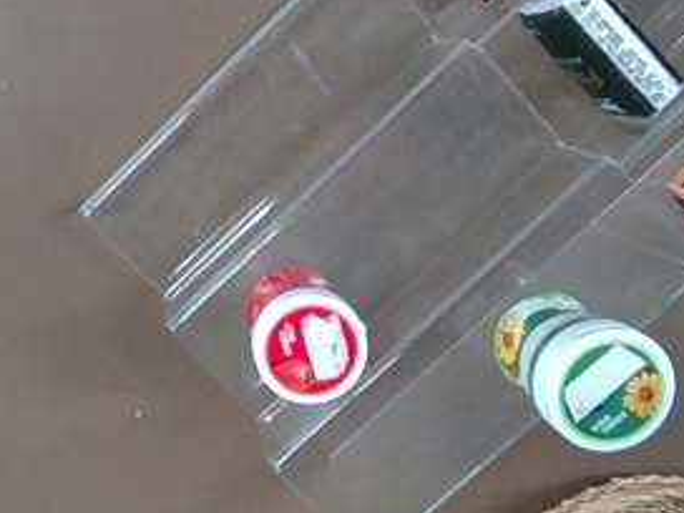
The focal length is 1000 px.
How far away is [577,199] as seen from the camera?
23.52 inches

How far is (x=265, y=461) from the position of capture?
63.0 centimetres

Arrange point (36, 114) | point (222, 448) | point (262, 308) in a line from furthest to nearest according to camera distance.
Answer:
point (222, 448) > point (36, 114) > point (262, 308)

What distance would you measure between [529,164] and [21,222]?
309mm

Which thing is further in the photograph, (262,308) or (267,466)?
(267,466)

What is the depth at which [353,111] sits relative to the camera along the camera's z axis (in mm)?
601

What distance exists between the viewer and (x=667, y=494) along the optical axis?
0.641m

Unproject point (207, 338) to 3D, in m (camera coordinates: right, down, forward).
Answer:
(-0.081, 0.049, 0.597)

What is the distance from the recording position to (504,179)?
24.57 inches

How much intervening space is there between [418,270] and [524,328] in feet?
0.566

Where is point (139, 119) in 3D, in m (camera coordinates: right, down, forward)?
(-0.120, -0.082, 0.583)

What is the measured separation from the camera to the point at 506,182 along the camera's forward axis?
0.625 meters

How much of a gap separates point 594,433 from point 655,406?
0.025 meters

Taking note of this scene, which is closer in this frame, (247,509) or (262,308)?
(262,308)

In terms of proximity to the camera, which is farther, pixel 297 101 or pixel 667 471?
pixel 667 471

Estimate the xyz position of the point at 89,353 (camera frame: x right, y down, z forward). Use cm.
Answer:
(-15.6, 6.0, 60.3)

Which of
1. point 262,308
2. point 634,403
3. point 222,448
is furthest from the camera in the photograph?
point 222,448

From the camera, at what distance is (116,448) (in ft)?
2.021

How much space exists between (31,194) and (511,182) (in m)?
0.290

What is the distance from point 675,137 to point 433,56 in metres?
0.139

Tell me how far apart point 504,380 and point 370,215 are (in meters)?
0.124

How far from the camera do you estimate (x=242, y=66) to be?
0.584m

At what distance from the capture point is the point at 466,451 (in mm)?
603
